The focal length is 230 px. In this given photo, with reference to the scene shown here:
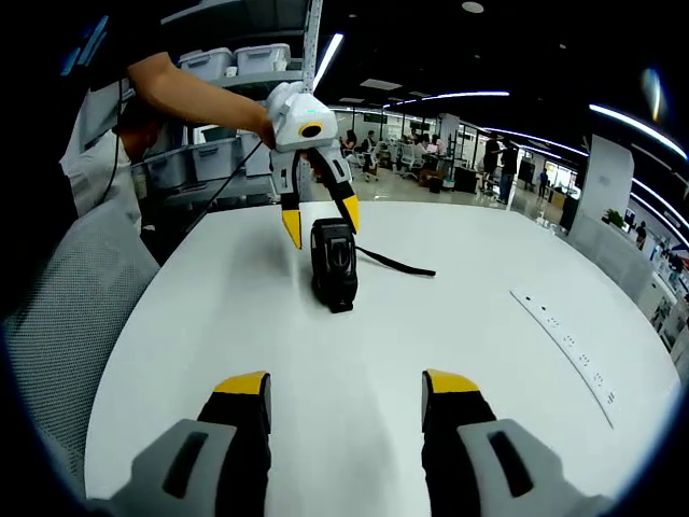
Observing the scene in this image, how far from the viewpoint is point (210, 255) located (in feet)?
1.136

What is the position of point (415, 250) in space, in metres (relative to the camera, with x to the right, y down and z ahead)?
(0.119, -0.029, 0.392)

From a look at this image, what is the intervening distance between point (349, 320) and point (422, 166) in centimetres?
504.6

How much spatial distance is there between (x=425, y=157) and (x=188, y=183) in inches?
180.69

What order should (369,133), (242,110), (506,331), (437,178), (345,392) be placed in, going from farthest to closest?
(369,133), (437,178), (242,110), (506,331), (345,392)

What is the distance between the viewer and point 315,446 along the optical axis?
0.127 meters

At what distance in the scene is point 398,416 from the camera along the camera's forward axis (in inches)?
5.96

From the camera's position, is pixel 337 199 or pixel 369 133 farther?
pixel 369 133

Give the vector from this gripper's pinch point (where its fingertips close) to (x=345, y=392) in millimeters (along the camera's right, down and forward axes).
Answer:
(-7, 44, 45)

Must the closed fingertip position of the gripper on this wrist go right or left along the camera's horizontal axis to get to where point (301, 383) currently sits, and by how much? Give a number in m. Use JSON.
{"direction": "left", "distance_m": 0.044}

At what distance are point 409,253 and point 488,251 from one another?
0.632 feet

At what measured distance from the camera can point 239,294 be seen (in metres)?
0.268

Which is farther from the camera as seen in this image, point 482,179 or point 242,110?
point 482,179

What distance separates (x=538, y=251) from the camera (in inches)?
17.60

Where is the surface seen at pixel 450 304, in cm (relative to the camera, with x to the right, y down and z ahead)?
(13.2, 4.9, 27.1)

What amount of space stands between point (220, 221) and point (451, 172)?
16.128ft

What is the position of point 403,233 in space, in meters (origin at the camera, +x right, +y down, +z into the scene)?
(0.113, -0.068, 0.453)

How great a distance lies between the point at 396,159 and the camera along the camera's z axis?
4.901 metres

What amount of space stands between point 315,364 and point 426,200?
3653mm

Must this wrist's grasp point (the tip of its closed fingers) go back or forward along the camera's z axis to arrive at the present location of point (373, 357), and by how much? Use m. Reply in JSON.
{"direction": "forward", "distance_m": 0.078}

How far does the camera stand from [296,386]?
6.77 inches

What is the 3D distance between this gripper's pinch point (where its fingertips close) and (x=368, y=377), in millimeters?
70

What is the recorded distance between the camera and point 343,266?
24.2 cm

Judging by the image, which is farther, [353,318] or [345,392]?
[353,318]

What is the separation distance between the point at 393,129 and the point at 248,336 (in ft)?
20.867

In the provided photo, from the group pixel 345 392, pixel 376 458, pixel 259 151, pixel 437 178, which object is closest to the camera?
pixel 376 458

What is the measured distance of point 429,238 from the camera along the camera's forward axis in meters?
0.440
